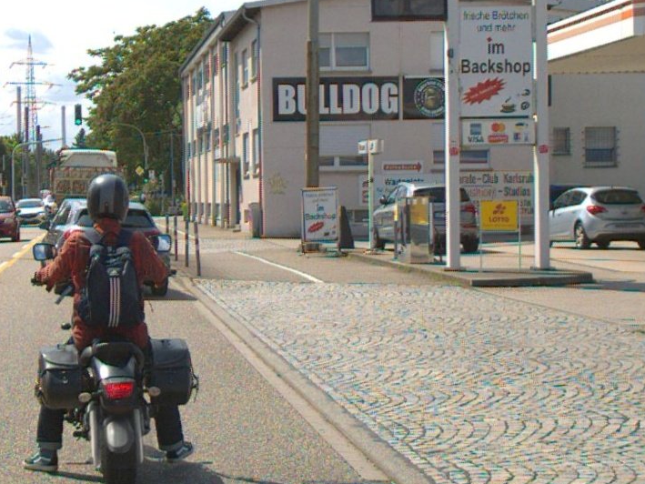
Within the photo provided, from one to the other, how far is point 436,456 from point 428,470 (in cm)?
45

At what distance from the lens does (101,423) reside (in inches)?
304

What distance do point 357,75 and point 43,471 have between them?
139 feet

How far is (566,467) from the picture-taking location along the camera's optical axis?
851 cm

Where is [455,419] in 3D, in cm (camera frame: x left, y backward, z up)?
(-88, -1010, -114)

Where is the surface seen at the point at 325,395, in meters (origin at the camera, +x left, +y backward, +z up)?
(-0.01, -11.57, -1.14)

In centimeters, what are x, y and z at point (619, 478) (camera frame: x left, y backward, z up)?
(-156, -812, -120)

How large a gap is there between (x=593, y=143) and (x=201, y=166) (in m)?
22.3

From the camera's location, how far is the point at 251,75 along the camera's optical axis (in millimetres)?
52514

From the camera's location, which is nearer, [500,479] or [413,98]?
[500,479]

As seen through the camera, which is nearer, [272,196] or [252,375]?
[252,375]

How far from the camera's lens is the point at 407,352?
46.4 ft

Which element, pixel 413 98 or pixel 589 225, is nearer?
pixel 589 225

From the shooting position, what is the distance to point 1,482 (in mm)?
7913

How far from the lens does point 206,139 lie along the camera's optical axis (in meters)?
71.9

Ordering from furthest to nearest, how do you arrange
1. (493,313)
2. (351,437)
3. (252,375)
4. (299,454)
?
(493,313) > (252,375) > (351,437) > (299,454)

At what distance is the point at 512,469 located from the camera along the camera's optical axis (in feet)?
27.5

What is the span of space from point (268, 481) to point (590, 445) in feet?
6.73

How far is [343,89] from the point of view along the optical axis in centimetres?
4978

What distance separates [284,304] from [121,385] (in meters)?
13.0

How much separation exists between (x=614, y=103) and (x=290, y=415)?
52.7 metres

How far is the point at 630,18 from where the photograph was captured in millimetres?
29466

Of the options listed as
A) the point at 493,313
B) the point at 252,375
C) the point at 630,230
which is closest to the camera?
the point at 252,375
